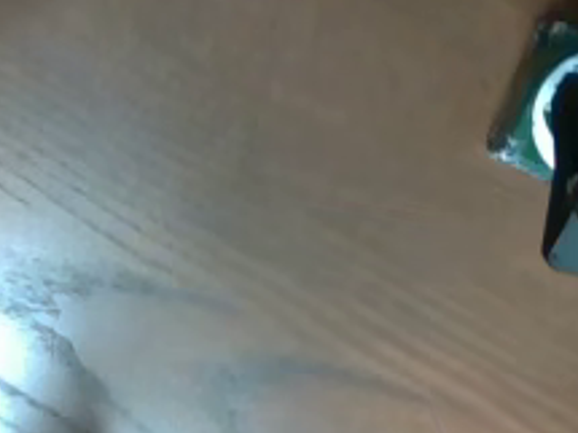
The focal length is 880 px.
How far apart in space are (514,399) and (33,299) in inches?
8.81

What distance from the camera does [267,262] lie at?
38.8cm

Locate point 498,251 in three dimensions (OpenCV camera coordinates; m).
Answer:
(0.095, 0.015, 0.400)

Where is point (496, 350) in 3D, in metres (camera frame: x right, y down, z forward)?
(0.095, 0.061, 0.408)

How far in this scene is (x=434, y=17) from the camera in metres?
0.378

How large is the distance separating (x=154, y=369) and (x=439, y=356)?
0.424ft

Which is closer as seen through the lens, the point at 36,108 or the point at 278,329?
the point at 36,108

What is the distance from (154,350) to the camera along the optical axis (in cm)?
38.9

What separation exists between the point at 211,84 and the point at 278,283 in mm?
92

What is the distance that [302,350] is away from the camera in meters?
0.397

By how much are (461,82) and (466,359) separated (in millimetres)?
126

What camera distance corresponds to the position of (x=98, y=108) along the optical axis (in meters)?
0.367

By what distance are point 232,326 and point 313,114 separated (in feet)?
0.330

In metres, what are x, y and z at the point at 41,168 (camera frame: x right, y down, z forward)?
(-0.106, -0.021, 0.369)

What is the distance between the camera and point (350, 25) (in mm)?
374

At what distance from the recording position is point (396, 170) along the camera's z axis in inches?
15.26

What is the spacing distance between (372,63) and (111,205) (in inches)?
5.06

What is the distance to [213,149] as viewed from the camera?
0.376 m

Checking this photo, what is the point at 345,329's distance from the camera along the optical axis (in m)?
0.397
